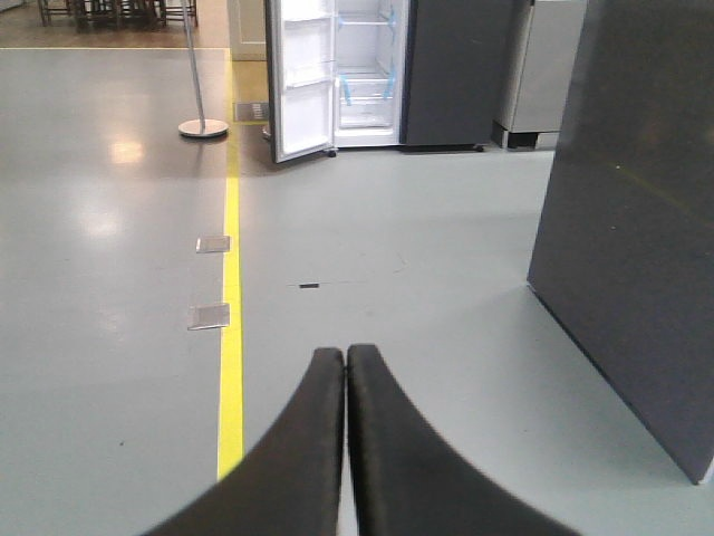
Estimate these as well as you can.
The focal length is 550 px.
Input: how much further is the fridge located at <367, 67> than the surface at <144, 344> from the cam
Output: About 1.62m
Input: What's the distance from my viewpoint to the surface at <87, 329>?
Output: About 1.53m
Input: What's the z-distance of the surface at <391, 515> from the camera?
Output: About 0.06m
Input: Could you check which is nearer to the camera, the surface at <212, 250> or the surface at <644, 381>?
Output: The surface at <644, 381>
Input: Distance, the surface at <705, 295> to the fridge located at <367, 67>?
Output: About 2.36m
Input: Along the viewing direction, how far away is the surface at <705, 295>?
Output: About 1.10m
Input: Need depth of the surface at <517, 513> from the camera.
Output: About 0.06m
